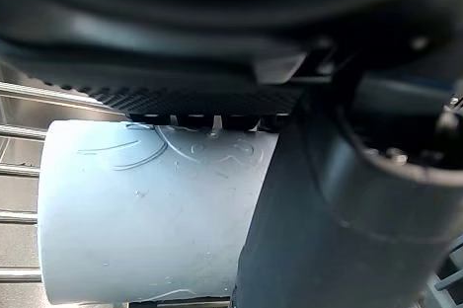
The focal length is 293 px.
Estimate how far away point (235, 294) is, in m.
0.08
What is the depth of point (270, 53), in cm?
4.4
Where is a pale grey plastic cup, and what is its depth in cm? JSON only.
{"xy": [146, 209], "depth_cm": 8.5}
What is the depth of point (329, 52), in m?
0.04
